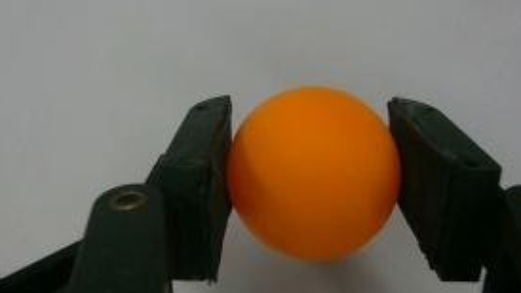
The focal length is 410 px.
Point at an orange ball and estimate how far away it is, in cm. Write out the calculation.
Location: (312, 160)
Edges: (312, 88), (312, 259)
Size in the image = 259 - 88 = 171 px
Real size ≈ 3.3 cm
Distance from the camera = focal length * real size / size in the image = 410 * 3.3 / 171 = 7.9 cm
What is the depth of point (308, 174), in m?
0.075
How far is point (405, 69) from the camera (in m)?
0.164
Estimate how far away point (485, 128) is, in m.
0.152
